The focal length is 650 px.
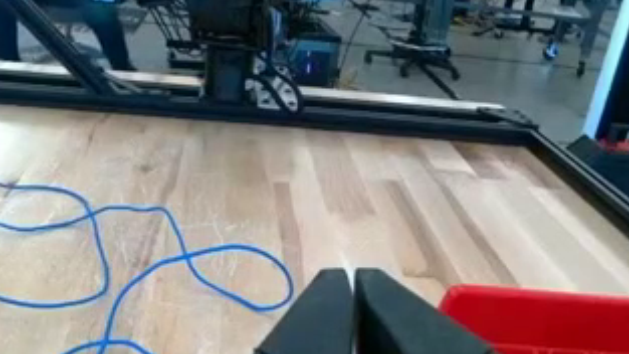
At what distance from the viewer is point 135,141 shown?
1.881 feet

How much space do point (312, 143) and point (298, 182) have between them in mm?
90

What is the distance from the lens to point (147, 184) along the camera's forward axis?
19.84 inches

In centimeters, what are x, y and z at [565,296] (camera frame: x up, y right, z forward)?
(-5.0, 10.5, 27.7)

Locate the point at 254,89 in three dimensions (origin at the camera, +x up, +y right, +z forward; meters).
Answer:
(0.097, -0.068, 0.724)

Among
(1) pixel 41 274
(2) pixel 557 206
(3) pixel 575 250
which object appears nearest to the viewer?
(1) pixel 41 274

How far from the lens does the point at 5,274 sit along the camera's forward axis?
14.85 inches

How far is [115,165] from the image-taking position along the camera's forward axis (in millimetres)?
527

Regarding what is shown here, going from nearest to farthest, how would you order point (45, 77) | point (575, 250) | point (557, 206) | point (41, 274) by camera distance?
1. point (41, 274)
2. point (575, 250)
3. point (557, 206)
4. point (45, 77)

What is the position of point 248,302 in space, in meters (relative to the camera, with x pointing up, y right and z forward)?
(-0.074, -0.040, 0.381)

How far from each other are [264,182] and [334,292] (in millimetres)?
443

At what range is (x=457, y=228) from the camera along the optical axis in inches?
19.79

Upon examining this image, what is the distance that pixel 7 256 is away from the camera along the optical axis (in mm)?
394

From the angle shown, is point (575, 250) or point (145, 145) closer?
point (575, 250)

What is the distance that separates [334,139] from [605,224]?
25.1 cm

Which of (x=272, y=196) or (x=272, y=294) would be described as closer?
(x=272, y=294)

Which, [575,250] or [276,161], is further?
[276,161]

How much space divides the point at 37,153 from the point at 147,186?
0.353ft

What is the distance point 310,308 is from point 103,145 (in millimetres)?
511

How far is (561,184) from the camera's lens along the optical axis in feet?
1.999

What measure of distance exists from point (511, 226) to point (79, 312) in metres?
0.331

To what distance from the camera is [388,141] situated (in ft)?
2.128

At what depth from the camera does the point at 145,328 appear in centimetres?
35.1
